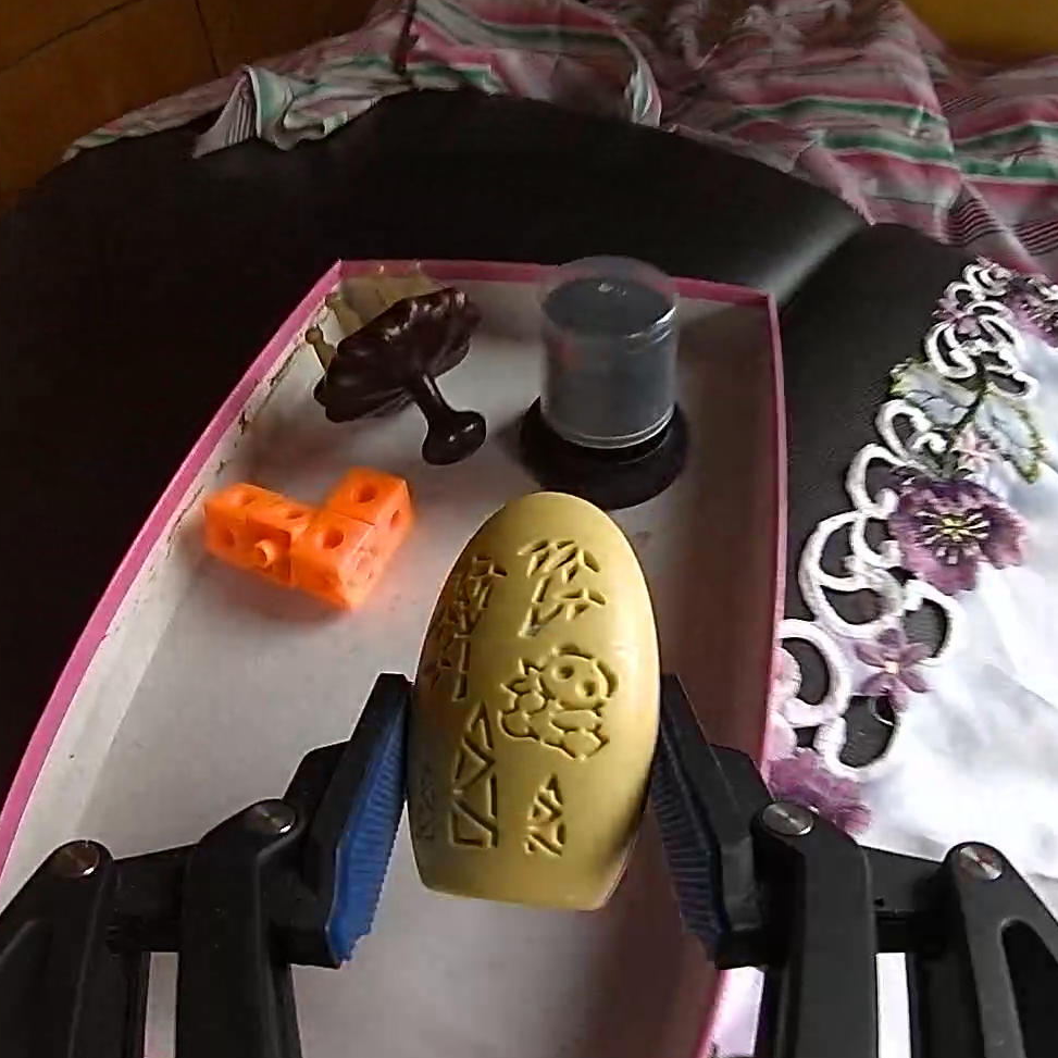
Operator: When a scanner sweeps this picture from top to bottom, does it reach the grey capped cylinder at (x=612, y=373) later than the yellow carved oval block at (x=542, y=699)?
Robot: no
Operator: Suppose the pink-rimmed white box at (x=107, y=623) gets nudged to the left in the picture; would it end up more centred?
Robot: no
Operator: After turning the picture upside down, would the grey capped cylinder at (x=612, y=373) end up nearer the bottom edge than the yellow carved oval block at (x=542, y=699)?
Robot: yes
